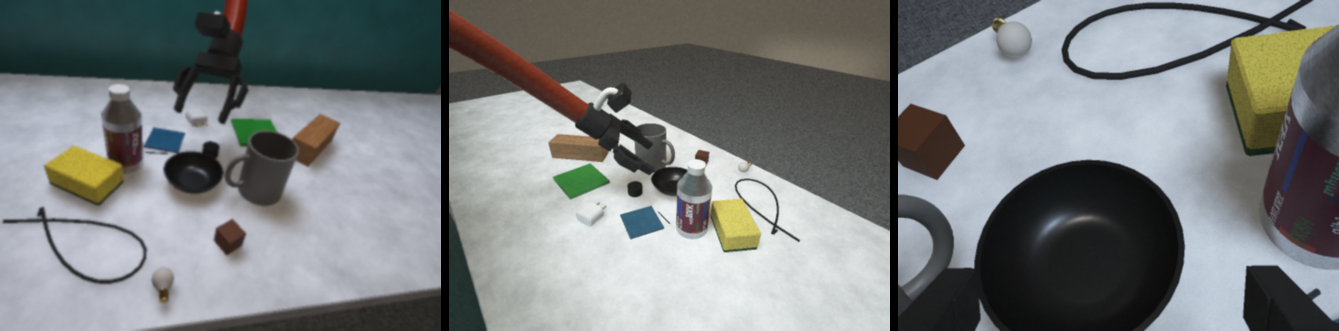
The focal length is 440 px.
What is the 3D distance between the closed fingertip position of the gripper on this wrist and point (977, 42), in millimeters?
303

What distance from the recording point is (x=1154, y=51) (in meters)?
0.34

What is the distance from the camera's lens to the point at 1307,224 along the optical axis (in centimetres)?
20.0

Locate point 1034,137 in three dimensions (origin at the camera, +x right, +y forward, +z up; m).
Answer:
(-0.057, 0.298, 0.019)

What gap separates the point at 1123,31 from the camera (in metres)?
0.35

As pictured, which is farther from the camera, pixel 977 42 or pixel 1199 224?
pixel 977 42

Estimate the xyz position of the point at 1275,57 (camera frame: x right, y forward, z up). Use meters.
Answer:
(0.092, 0.259, 0.063)

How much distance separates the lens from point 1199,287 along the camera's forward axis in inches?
8.90

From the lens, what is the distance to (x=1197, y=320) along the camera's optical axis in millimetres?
216

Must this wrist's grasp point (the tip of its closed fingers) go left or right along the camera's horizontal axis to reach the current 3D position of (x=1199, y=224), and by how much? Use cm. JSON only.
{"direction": "right", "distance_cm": 4.8}

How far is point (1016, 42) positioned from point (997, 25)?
32mm

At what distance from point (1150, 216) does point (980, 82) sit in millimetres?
185

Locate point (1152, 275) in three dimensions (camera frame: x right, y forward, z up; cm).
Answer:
(1.7, 22.2, -5.5)

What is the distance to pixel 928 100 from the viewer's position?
0.33m

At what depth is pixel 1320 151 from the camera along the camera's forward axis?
0.540 feet

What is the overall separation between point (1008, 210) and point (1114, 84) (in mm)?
131

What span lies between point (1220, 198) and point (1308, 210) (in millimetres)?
67

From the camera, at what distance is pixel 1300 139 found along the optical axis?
17.3 centimetres

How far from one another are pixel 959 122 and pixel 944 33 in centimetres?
127.7

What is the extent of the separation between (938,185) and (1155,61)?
0.579ft

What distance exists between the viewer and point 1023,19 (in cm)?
37.9
